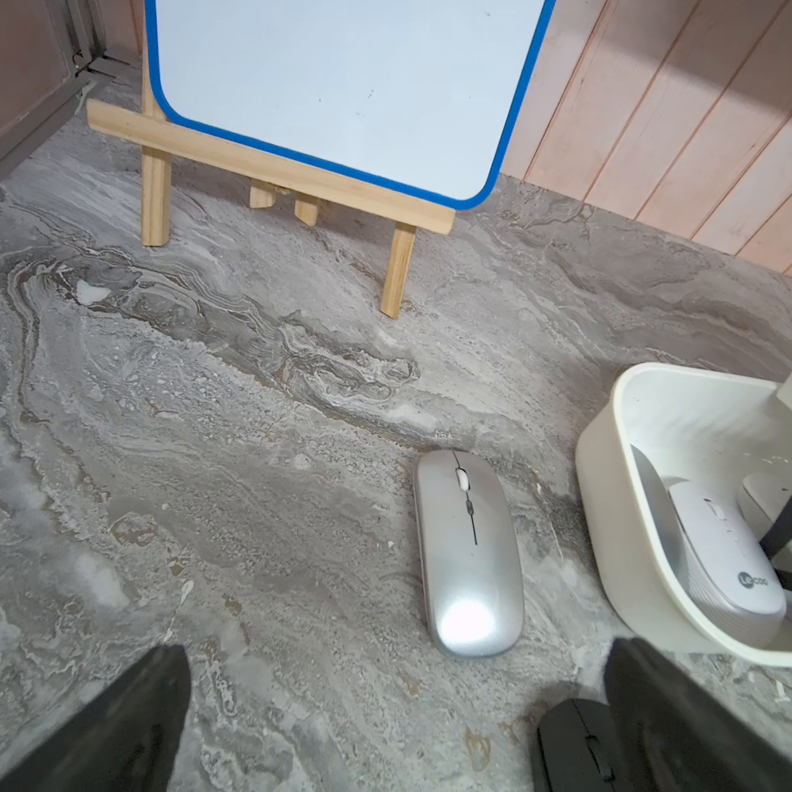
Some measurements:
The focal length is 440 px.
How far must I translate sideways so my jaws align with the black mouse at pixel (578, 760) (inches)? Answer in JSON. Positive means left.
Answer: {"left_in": -3.3}
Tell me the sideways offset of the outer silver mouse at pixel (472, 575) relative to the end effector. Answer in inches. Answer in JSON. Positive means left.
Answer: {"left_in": -1.5}
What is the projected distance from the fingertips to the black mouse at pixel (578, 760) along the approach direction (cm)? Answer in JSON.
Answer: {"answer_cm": 5.0}
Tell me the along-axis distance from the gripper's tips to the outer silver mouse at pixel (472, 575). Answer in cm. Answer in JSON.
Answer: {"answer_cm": 10.6}
